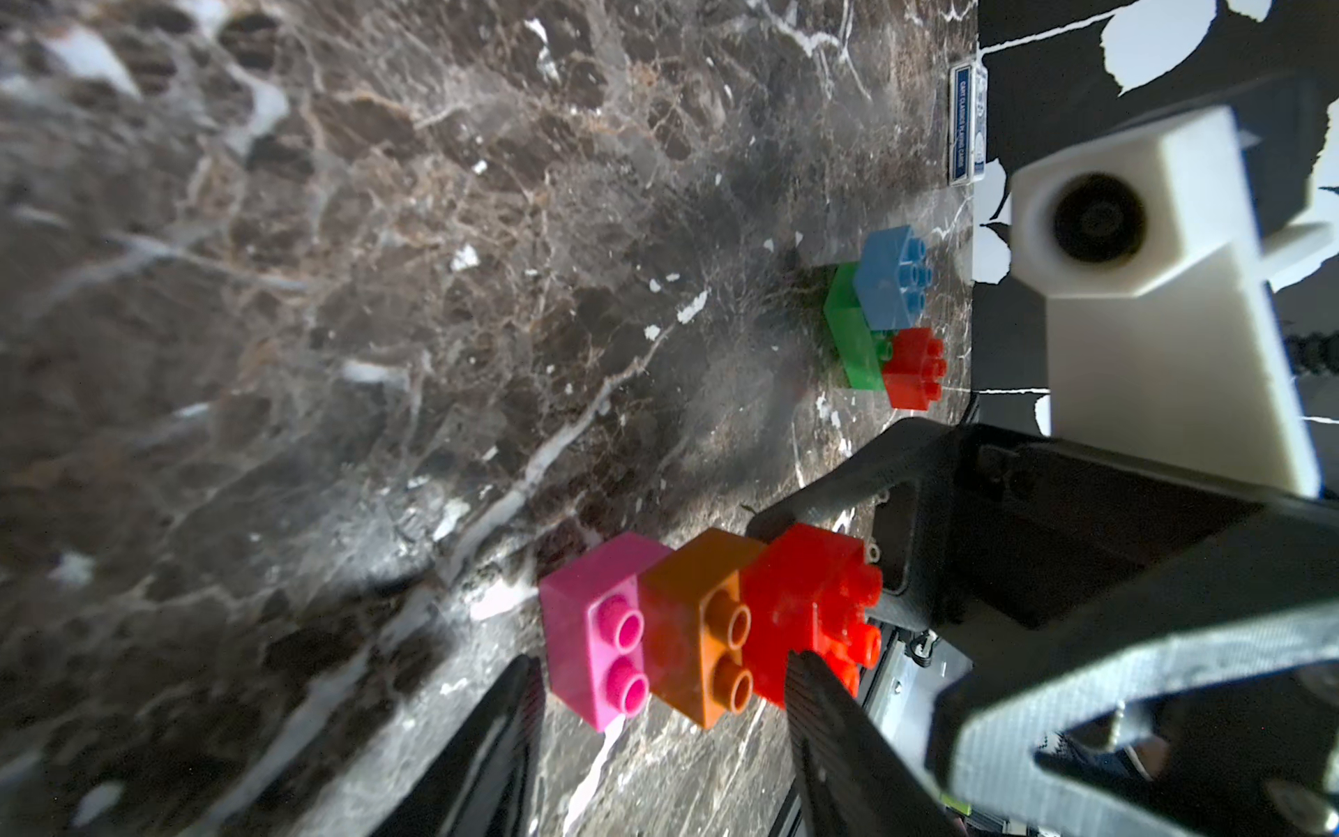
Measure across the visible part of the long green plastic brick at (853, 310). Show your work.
True span ≈ 6.8 cm
Edge pixels: (838, 266), (881, 386)
Span in the image = √((881 - 838)² + (386 - 266)²) = 127 px
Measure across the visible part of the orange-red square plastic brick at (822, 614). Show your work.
True span ≈ 2.5 cm
Edge pixels: (751, 616), (864, 613)
Span in the image = √((864 - 751)² + (616 - 613)²) = 113 px
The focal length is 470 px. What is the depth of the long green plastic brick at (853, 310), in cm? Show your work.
Depth = focal length × true span / span in the image = 470 × 6.8 / 127 = 25.2 cm
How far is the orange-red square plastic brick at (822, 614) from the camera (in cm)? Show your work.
Depth = focal length × true span / span in the image = 470 × 2.5 / 113 = 10.4 cm
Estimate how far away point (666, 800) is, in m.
0.166
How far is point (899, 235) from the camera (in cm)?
21.8
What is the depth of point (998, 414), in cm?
66.7
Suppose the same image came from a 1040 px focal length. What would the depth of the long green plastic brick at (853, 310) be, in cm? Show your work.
Depth = focal length × true span / span in the image = 1040 × 6.8 / 127 = 55.7 cm
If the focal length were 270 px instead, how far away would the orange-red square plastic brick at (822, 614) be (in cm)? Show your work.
Depth = focal length × true span / span in the image = 270 × 2.5 / 113 = 6.0 cm
